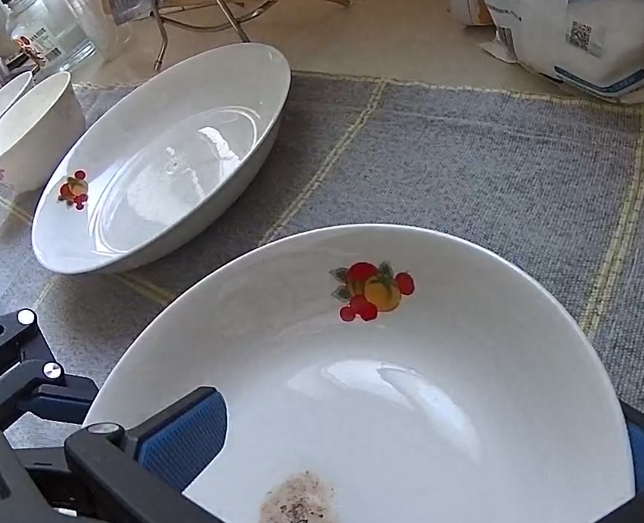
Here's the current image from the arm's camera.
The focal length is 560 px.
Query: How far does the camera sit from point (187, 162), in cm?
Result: 32.1 cm
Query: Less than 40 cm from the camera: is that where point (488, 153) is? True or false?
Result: true
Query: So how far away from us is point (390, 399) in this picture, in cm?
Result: 15.8 cm
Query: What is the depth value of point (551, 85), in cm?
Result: 24.3 cm
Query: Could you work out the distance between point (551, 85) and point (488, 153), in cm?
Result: 5.4 cm
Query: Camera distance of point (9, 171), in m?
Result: 0.381 m
